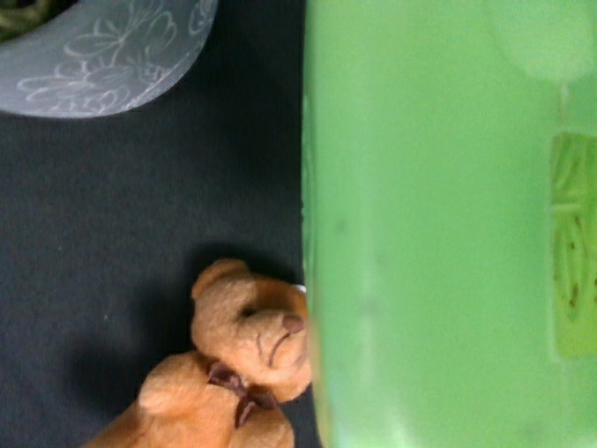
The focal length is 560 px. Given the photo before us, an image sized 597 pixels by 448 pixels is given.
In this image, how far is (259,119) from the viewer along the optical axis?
266 millimetres

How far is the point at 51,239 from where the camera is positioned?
268 millimetres

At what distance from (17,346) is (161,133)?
0.121 meters

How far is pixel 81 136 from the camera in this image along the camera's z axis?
0.879 feet

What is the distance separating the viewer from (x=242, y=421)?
0.714 ft

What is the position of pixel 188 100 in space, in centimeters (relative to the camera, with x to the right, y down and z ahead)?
(-5.2, -5.8, 26.7)

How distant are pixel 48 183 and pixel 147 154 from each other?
0.049m

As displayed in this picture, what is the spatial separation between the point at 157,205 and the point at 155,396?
0.096 meters

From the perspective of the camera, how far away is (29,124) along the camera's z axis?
10.58 inches

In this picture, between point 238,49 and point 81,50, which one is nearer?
point 81,50

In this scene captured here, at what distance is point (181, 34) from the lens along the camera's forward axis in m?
0.195

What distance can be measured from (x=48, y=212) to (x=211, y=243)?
0.255 ft

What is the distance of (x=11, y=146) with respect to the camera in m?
0.269

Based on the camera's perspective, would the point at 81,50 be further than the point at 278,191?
No

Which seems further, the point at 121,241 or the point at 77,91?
the point at 121,241

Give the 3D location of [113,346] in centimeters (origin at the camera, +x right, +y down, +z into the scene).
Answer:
(-8.7, 5.7, 26.7)

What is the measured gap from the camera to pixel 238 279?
9.23 inches

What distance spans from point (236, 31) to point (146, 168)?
3.01 inches

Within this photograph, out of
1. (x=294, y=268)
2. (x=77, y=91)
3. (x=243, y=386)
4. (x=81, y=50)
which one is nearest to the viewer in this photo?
(x=81, y=50)

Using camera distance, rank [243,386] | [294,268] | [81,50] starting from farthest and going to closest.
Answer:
[294,268] > [243,386] > [81,50]

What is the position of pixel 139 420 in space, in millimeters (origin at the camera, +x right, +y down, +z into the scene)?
(-63, 77, 226)

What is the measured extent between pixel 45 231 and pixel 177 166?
69mm

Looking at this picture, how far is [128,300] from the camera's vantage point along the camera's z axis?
0.267 m
